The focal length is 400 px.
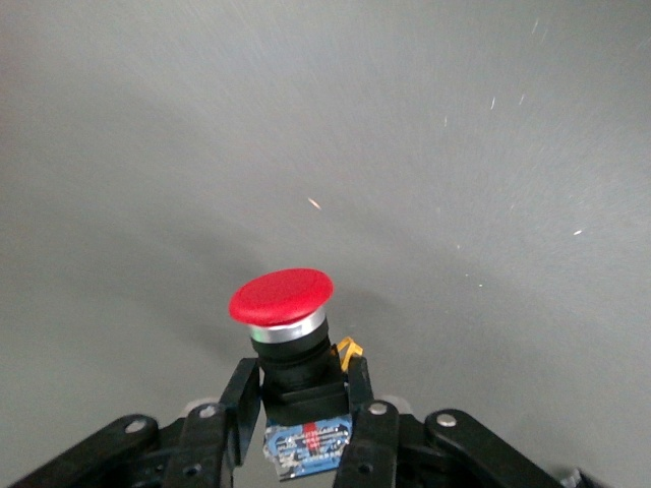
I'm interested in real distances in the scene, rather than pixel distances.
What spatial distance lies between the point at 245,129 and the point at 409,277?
0.390 ft

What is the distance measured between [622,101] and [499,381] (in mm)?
165

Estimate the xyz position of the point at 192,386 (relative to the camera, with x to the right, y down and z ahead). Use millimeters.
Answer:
(-83, 85, 241)

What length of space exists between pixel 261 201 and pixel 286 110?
0.162 feet

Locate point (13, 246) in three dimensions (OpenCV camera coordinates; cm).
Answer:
(-18.0, -0.1, 22.3)

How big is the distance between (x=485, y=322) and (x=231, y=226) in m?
0.154

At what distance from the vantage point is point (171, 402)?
0.800 feet

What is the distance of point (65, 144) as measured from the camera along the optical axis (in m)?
0.209

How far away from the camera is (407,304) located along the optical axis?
8.84 inches

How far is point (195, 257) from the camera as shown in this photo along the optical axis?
0.222 meters

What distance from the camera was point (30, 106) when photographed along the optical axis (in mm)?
205

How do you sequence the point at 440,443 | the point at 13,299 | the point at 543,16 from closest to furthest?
1. the point at 440,443
2. the point at 543,16
3. the point at 13,299

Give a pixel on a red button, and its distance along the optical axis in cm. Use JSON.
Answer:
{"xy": [283, 299], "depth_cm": 13.2}

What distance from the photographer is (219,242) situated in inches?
8.64

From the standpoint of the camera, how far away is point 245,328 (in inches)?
9.10

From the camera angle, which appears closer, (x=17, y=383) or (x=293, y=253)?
(x=293, y=253)

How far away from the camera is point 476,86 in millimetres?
197

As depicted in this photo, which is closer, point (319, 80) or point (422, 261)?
point (319, 80)
